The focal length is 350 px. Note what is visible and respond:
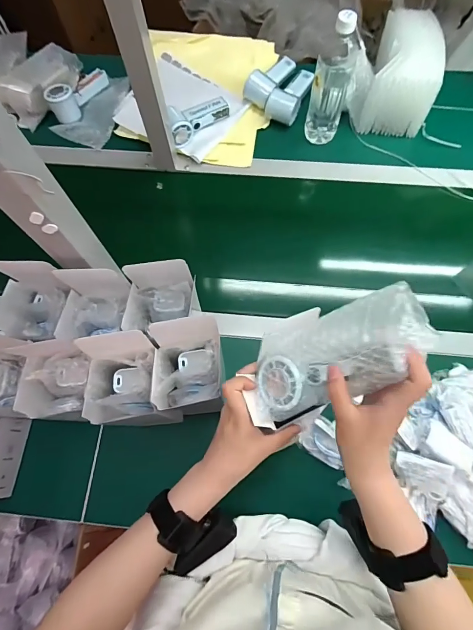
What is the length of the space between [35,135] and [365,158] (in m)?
0.722

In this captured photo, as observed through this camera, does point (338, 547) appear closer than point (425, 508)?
Yes

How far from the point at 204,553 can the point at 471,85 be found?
1.040 metres

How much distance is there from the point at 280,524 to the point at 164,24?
174.5 centimetres

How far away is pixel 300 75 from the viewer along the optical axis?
0.759 meters

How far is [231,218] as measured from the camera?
1073mm

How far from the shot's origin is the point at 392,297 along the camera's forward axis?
0.886ft

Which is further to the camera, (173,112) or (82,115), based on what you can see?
(82,115)

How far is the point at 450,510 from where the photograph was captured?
1.578ft

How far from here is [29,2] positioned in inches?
47.60

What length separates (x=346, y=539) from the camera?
1.248 feet

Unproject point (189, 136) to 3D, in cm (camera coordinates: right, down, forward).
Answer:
(-9.5, -36.4, 70.7)

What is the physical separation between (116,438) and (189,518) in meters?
0.255

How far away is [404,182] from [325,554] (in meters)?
0.690

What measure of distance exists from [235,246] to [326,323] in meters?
0.847

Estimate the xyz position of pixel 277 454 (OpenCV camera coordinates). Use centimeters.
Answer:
(6.3, 21.4, 53.1)

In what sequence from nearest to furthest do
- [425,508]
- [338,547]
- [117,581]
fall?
[117,581], [338,547], [425,508]

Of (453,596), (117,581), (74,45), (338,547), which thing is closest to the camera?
(453,596)

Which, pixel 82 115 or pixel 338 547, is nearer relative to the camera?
pixel 338 547

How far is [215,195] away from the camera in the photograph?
101.2 cm

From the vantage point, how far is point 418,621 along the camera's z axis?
28.6cm

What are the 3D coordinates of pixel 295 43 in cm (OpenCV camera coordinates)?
(21.7, -99.4, 126.6)

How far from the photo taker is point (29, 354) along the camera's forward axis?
0.384 m
